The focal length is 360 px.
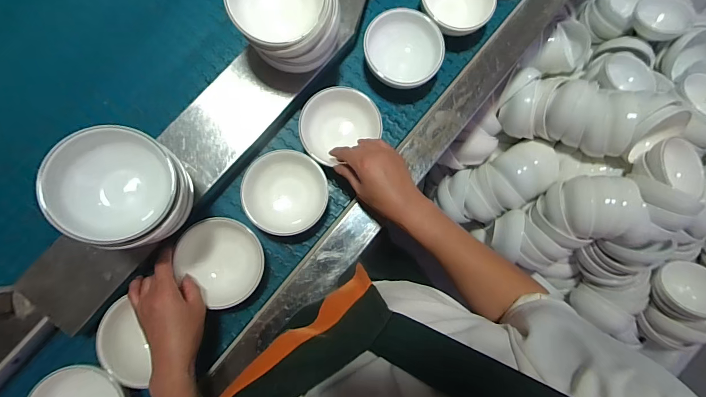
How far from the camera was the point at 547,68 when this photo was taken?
0.812m

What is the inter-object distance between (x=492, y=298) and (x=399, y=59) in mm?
366

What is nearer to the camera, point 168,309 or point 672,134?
point 168,309

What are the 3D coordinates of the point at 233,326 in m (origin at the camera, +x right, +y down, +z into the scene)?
(-0.165, 0.177, 0.493)

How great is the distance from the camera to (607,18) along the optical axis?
0.834 metres

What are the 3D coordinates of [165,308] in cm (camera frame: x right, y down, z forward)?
(-20.8, 12.2, 39.5)

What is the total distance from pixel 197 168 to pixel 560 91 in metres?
0.635

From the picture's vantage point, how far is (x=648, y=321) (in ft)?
2.373

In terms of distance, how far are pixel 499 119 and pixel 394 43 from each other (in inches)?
12.23

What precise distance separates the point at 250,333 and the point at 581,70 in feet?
3.087

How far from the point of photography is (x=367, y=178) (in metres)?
0.428

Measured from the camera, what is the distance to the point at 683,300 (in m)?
0.688

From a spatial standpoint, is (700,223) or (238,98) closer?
(238,98)

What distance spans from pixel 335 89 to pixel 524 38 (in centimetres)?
30.3

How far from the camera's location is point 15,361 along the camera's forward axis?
0.455 metres

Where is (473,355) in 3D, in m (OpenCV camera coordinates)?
(0.077, 0.100, 0.227)

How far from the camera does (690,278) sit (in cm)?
68.2

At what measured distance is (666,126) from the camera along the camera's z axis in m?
0.629

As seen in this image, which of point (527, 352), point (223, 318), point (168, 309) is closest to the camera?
point (527, 352)

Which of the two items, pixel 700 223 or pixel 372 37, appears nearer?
pixel 372 37

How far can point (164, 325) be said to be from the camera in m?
0.391

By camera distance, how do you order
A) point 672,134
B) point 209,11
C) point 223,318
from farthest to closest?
point 672,134 > point 209,11 > point 223,318

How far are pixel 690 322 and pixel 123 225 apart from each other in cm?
93.9
